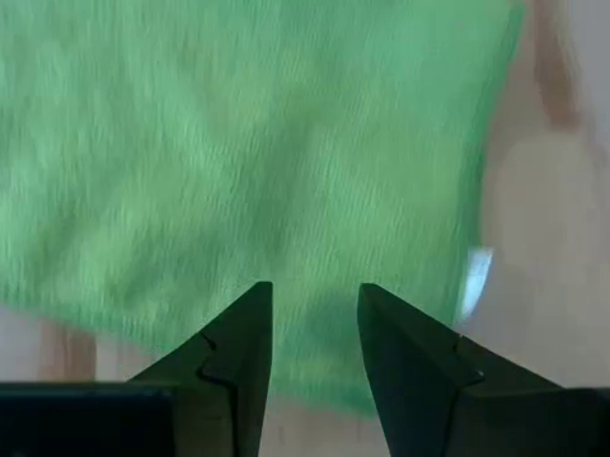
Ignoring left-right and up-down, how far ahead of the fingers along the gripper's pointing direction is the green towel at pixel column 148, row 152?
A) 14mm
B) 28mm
B) 28mm
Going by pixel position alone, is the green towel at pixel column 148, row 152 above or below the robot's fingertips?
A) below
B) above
B) above
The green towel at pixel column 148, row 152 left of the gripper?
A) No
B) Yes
B) Yes
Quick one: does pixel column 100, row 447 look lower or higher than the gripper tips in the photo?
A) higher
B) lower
B) lower
